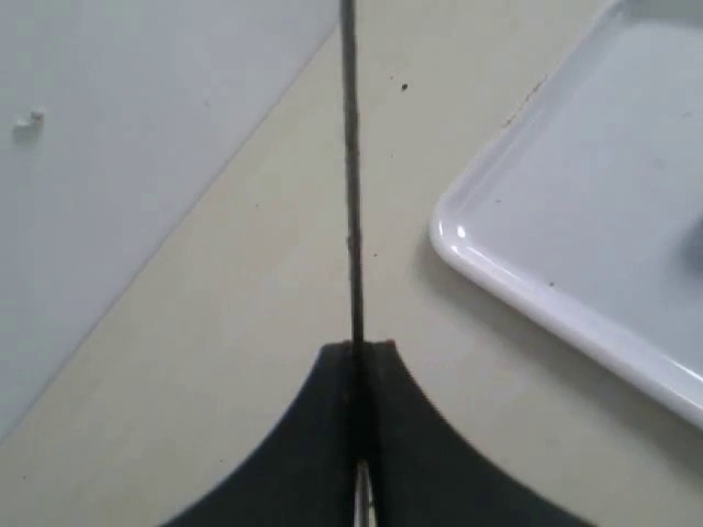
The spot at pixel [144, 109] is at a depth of 14.4 inches.
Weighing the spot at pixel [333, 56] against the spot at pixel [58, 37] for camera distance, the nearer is the spot at pixel [58, 37].
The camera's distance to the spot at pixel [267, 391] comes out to 11.7 inches.
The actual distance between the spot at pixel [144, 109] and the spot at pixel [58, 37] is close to 2.6 inches.
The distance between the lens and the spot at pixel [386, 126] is 14.2 inches.
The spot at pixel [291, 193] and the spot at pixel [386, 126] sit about 3.1 inches from each other.
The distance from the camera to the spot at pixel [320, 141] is 15.2 inches.
